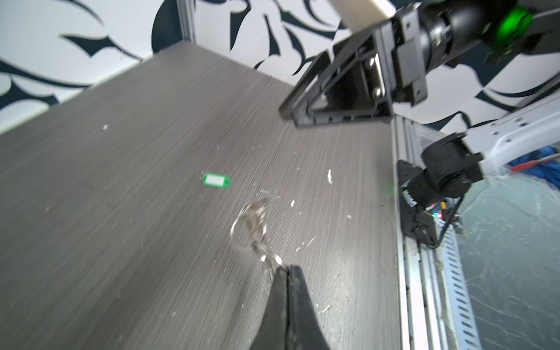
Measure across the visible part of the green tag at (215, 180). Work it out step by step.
Actual size ≈ 5.0 cm
Edges: (202, 178), (229, 182)
Size in pixels = √((229 − 202)² + (182 − 178)²) = 27 px
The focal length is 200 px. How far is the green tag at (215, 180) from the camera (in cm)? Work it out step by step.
Depth = focal length × actual size ÷ size in pixels = 200 × 5.0 ÷ 27 = 37.0 cm
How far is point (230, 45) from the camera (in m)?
0.67
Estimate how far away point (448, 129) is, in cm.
63.5
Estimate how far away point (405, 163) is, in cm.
50.0
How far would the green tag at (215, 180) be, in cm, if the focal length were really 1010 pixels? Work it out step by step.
Depth = focal length × actual size ÷ size in pixels = 1010 × 5.0 ÷ 27 = 187.0 cm
